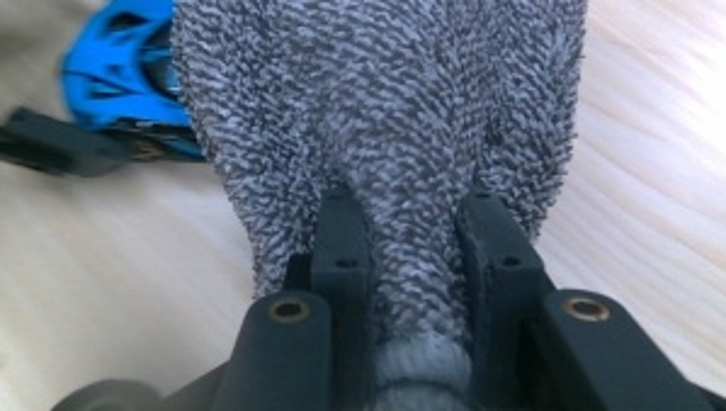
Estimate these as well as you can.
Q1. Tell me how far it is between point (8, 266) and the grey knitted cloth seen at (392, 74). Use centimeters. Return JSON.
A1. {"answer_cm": 16.0}

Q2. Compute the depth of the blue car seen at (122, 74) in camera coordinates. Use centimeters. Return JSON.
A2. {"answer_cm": 18.2}

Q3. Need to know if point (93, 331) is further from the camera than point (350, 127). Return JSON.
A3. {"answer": true}

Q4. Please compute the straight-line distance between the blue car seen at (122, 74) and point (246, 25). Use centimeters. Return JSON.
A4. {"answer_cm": 11.0}

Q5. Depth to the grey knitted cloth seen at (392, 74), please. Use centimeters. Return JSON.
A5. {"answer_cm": 9.4}

